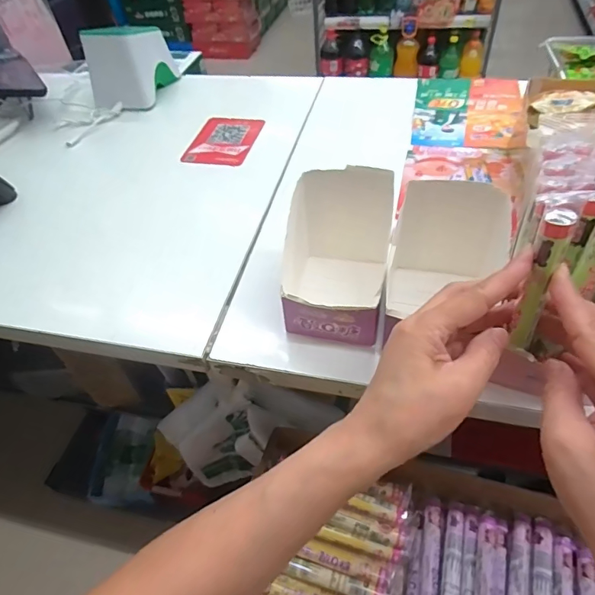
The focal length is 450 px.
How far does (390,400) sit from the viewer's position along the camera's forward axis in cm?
25.1

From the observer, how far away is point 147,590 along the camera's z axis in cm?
25.0

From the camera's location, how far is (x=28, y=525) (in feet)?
3.687

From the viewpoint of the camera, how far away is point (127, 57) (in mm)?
681

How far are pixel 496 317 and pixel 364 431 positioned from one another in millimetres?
135

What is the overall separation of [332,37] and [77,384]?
1.906 m

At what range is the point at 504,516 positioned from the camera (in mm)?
495

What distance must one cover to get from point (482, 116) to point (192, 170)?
0.416 meters

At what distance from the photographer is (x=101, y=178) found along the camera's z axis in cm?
61.0

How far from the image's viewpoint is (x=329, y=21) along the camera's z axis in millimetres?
1986

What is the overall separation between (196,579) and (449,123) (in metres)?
0.613

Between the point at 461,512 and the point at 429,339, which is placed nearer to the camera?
the point at 429,339

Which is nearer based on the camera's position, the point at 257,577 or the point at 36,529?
the point at 257,577

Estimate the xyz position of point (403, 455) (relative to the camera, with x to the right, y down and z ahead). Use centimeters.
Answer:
(5.9, 8.7, 24.8)

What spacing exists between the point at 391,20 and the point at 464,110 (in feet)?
5.338

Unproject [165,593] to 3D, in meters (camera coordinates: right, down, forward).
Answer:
(-0.073, 0.164, 0.248)

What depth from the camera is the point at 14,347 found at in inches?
31.09

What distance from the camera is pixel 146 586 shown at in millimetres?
252

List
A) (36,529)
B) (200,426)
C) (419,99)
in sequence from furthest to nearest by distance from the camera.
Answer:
(36,529), (419,99), (200,426)

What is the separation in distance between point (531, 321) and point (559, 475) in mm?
102

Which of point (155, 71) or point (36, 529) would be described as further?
point (36, 529)

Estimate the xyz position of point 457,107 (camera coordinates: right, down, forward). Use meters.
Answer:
(0.235, -0.279, 0.658)

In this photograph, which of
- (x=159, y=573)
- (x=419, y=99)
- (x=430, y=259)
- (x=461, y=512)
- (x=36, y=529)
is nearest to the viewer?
(x=159, y=573)
